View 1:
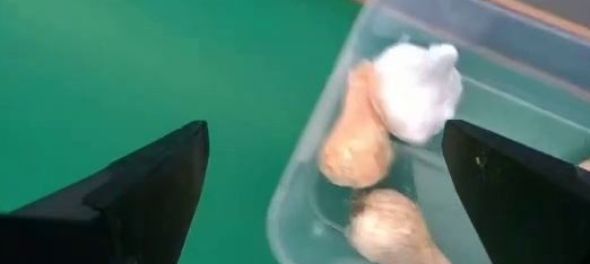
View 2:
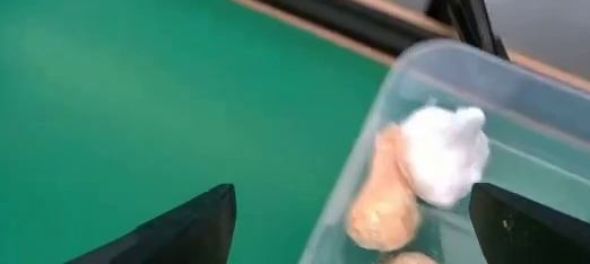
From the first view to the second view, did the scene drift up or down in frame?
Down
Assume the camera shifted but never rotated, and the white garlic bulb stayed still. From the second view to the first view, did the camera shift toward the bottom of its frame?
Yes
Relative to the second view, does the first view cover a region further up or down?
Down
